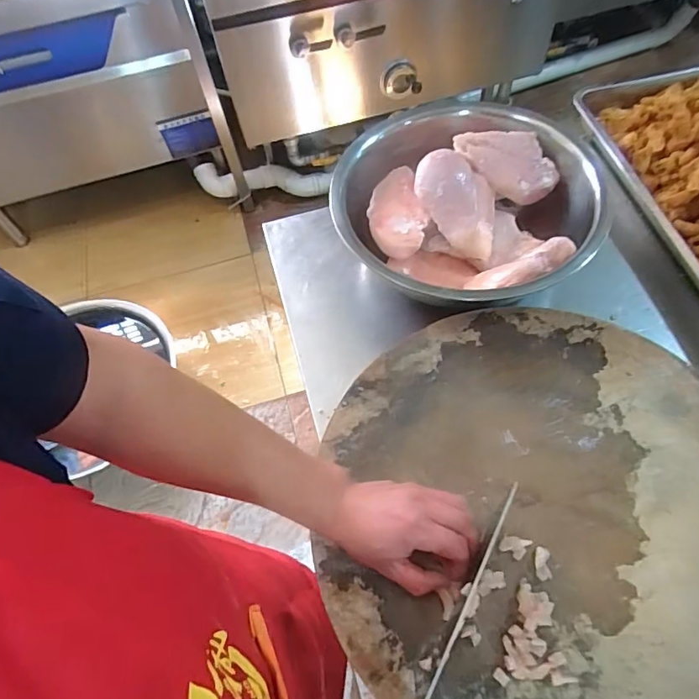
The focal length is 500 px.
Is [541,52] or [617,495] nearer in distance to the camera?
[617,495]

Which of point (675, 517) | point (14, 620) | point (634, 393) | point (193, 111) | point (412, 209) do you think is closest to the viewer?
point (14, 620)

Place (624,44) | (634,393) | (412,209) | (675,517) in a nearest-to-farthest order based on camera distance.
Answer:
1. (675,517)
2. (634,393)
3. (412,209)
4. (624,44)

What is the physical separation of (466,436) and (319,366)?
0.792 ft

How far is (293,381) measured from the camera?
156.6cm

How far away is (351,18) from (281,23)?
186mm

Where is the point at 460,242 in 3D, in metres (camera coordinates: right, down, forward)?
(0.152, -0.146, 0.674)

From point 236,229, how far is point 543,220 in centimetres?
136.6

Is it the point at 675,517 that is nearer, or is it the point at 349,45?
the point at 675,517

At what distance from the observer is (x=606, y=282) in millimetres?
699

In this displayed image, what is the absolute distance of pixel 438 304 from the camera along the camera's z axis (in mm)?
673

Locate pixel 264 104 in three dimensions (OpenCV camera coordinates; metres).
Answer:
(-0.268, -0.769, 1.564)

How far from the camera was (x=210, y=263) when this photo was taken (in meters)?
1.861

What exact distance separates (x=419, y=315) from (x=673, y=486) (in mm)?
353

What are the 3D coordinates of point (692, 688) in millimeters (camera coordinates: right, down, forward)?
(287, 283, 409)

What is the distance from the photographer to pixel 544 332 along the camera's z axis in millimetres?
584

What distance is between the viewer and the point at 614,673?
41.8 centimetres

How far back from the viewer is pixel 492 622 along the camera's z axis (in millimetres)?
443

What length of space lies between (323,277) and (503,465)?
1.256ft

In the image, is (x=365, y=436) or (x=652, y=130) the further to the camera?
(x=652, y=130)

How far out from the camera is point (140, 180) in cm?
192.5

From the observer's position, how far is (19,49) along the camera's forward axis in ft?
4.666

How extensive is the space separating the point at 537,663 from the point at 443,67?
1.790 metres
